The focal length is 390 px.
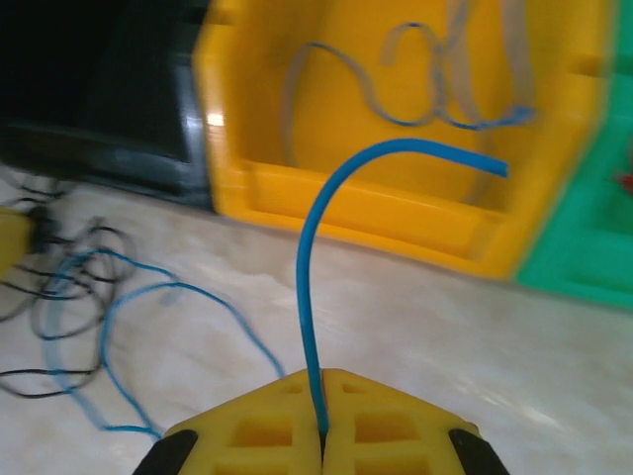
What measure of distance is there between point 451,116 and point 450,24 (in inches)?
2.05

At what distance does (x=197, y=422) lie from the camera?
6.7 cm

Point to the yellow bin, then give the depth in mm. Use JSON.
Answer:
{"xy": [415, 228], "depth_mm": 145}

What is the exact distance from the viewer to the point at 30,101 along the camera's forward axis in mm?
188

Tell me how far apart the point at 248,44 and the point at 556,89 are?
0.336 feet

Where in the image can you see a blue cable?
[307,277]

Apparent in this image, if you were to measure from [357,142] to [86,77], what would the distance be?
0.16 meters

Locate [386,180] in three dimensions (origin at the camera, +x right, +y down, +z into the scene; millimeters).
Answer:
(33, -29, 187)

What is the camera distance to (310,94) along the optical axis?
0.20m

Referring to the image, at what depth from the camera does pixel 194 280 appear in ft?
0.64

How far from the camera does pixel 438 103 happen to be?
0.627 feet

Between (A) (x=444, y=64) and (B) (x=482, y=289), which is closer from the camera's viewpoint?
(B) (x=482, y=289)

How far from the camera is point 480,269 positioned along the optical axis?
0.476ft

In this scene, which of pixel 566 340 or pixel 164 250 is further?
pixel 164 250

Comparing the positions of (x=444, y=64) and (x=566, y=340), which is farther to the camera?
(x=444, y=64)

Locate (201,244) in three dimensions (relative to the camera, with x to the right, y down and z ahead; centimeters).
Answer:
(-5.9, 0.2, 19.7)

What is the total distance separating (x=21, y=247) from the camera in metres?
0.19

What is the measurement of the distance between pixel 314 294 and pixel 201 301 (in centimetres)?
5.6

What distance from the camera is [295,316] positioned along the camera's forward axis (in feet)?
0.60
